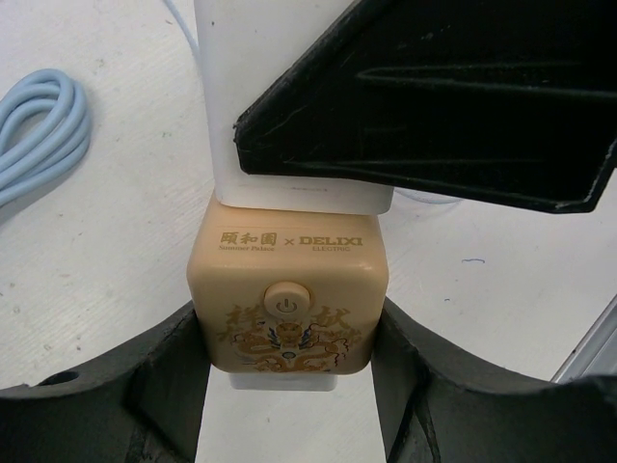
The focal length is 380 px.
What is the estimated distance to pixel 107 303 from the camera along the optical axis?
254 millimetres

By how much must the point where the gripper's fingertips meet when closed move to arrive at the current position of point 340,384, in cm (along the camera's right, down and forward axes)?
(2.8, 9.2, 14.2)

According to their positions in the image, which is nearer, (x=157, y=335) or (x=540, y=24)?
(x=540, y=24)

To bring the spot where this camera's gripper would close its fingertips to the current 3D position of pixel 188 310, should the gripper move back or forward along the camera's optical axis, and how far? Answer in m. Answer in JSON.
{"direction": "back", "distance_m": 0.028}

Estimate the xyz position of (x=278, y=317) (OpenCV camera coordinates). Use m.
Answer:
(-0.011, 0.024, 0.109)

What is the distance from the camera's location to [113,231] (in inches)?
10.20

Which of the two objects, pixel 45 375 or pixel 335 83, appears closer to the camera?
pixel 335 83

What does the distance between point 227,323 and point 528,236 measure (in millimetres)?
335

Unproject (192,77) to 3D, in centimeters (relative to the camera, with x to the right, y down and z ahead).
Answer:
(-9.3, -12.0, 28.5)

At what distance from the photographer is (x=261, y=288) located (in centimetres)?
10.3

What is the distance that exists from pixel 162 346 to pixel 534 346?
35.4 centimetres

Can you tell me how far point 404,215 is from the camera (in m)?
0.320

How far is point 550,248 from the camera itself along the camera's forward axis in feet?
1.177

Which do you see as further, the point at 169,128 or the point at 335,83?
the point at 169,128

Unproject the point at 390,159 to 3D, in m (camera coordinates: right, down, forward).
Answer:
(0.018, -0.017, 0.088)

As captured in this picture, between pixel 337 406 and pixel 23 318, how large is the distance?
0.739 feet

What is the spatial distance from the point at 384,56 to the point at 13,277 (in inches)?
10.80

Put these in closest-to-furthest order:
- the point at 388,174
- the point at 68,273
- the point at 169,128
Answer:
the point at 388,174, the point at 68,273, the point at 169,128

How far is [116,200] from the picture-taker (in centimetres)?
26.2

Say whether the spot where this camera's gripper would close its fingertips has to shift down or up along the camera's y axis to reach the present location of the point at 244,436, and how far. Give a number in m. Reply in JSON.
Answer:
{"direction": "down", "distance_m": 0.120}

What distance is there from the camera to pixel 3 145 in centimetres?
23.2

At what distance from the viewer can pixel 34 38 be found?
0.847 feet

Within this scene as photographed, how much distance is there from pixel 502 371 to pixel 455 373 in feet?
0.035

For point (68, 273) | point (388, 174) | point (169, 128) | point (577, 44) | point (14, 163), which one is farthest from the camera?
point (169, 128)

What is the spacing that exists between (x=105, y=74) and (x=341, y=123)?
25.7 cm

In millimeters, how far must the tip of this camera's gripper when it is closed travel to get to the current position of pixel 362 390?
182

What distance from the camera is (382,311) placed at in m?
0.119
